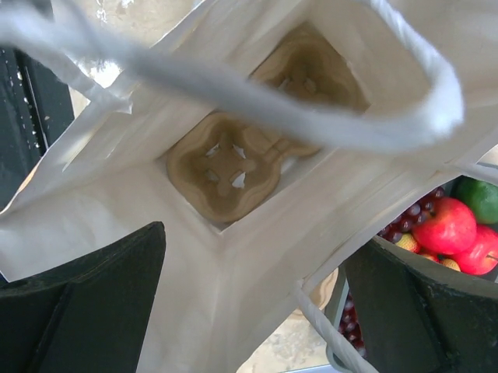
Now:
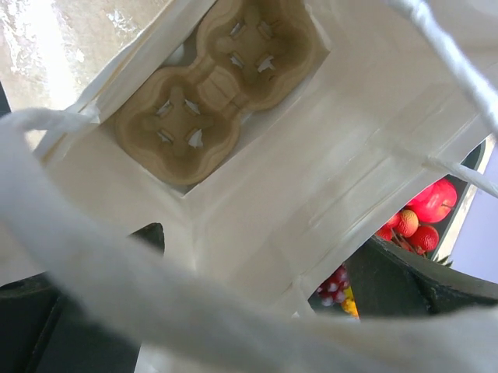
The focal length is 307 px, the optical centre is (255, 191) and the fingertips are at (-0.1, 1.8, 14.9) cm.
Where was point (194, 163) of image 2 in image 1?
[234, 202]
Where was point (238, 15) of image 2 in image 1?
[285, 71]
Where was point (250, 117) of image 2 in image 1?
[291, 164]
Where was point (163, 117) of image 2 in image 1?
[211, 158]
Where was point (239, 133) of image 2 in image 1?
[279, 176]
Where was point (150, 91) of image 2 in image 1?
[201, 132]
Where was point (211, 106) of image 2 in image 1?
[254, 149]
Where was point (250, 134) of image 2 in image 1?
[289, 178]
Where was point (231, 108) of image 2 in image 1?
[273, 152]
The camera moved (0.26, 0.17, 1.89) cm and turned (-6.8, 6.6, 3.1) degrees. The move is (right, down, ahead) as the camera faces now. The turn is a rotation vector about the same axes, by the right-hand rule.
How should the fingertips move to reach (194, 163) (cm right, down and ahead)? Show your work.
Same point in image 1: (234, 202)
Lens distortion: small
With the camera's turn undone = (234, 202) rotated by (6.8, -6.6, -3.1) degrees = (198, 167)
Disparity in x = 198 - 194 = 4 px, too small to triangulate
Estimated depth ≈ 32.2 cm
Right of the camera = (x - centre x) * depth / focal length = (194 - 255) * 32.2 / 307 = -6.4 cm
Down from the camera = (y - centre y) * depth / focal length = (163 - 191) * 32.2 / 307 = -2.9 cm
Offset = (right, down, depth) - fingertips = (-6.4, -2.9, 32.2) - (-0.1, 1.8, 14.9) = (-6.3, -4.7, 17.3) cm
Between the fingers? no
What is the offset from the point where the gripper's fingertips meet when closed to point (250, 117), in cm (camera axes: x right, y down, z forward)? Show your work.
Same point in image 1: (291, 164)
Lens distortion: small
With the camera's turn undone = (291, 164) rotated by (6.8, -6.6, -3.1) degrees = (253, 126)
Disparity in y = 126 - 117 = 9 px, too small to triangulate
Estimated depth ≈ 33.1 cm
Right of the camera = (x - centre x) * depth / focal length = (250 - 255) * 33.1 / 307 = -0.5 cm
Down from the camera = (y - centre y) * depth / focal length = (117 - 191) * 33.1 / 307 = -8.0 cm
Offset = (right, down, depth) - fingertips = (-0.5, -8.0, 33.1) - (-0.1, 1.8, 14.9) = (-0.4, -9.8, 18.2) cm
Between the fingers? no
